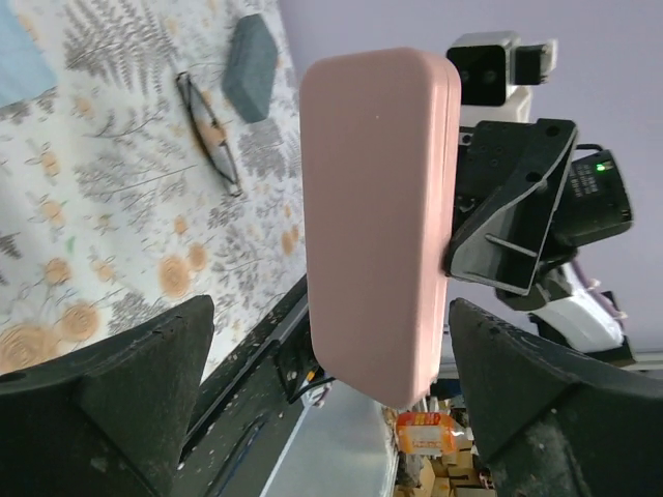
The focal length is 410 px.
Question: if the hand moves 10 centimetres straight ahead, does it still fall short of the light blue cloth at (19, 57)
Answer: Yes

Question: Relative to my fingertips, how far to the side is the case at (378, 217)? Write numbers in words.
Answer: Right two centimetres

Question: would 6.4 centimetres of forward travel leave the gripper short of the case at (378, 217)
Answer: No

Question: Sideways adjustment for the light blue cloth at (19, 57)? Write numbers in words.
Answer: Left twenty-two centimetres

